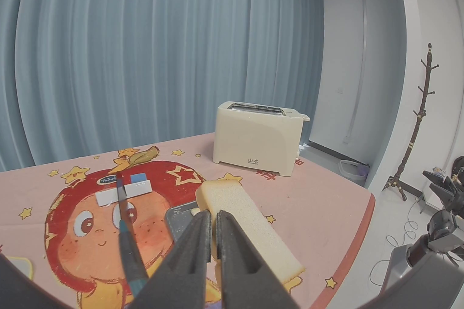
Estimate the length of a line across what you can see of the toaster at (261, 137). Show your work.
Real size ≈ 21.7 cm
Opposite edges: (215, 128), (298, 144)
Size in pixels = √((298 − 215)² + (144 − 128)²) = 85 px
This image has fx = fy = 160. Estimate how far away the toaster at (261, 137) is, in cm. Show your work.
Depth = focal length × real size ÷ size in pixels = 160 × 21.7 ÷ 85 = 40.8 cm
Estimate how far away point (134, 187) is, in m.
0.30
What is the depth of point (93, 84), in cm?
75.0
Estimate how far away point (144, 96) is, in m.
0.94
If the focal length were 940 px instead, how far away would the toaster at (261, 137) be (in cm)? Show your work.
Depth = focal length × real size ÷ size in pixels = 940 × 21.7 ÷ 85 = 240.0 cm
